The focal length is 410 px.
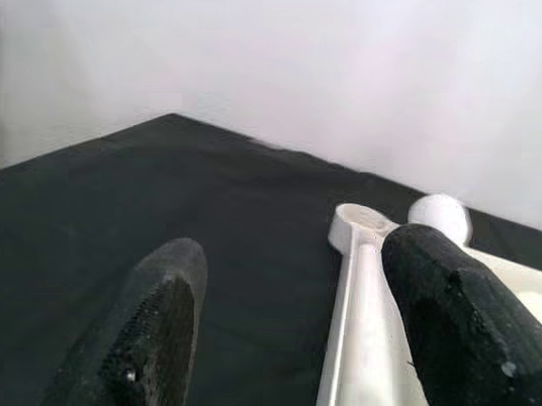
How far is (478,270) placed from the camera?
73mm

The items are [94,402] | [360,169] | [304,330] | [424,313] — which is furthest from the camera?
[360,169]

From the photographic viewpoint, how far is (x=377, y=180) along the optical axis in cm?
67.3

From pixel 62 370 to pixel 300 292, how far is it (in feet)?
0.948

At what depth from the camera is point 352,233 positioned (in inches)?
15.16

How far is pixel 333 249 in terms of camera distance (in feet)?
1.396

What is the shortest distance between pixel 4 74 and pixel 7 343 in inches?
29.83

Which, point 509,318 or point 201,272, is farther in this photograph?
point 201,272

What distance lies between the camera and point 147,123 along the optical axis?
690 millimetres

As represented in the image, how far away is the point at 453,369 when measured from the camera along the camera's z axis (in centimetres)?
6.9

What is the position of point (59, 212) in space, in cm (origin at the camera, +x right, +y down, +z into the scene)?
(-19.1, 0.9, 36.3)

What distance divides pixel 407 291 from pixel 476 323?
0.024 metres

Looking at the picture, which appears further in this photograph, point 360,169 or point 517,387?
point 360,169

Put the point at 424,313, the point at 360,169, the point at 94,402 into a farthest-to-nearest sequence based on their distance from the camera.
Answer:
the point at 360,169, the point at 424,313, the point at 94,402

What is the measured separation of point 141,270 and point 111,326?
0.015m

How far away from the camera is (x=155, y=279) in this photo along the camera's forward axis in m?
0.075

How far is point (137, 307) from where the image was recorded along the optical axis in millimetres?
68

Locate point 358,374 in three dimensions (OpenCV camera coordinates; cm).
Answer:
(5.1, 9.9, 23.7)

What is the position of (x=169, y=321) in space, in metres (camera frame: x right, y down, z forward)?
(-0.018, 0.021, 0.071)

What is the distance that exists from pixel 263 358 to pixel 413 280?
201 millimetres

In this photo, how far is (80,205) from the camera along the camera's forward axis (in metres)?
0.384

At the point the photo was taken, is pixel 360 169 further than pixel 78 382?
Yes

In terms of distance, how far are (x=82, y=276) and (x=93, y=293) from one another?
22 mm
